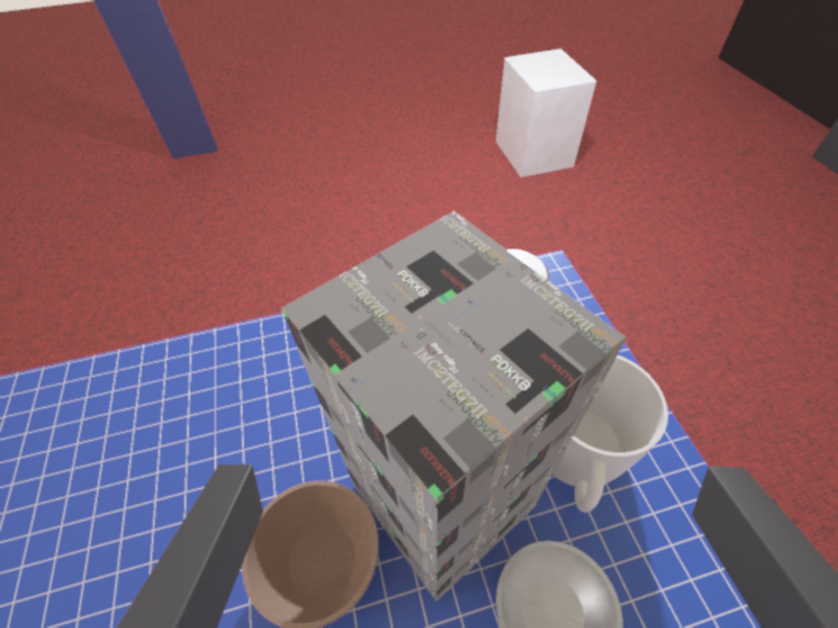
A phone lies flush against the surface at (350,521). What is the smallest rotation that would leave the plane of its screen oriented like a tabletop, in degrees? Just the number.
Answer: 56
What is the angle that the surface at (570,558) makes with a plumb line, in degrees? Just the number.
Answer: 35
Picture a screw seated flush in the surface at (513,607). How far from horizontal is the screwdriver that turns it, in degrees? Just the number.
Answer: 47
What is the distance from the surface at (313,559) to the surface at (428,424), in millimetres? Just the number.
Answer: 271
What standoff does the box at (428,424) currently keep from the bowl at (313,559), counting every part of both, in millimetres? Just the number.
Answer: 4
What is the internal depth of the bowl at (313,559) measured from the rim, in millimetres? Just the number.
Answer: 45
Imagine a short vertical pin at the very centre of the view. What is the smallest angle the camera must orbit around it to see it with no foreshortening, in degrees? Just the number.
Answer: 51
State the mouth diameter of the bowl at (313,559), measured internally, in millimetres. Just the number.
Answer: 94
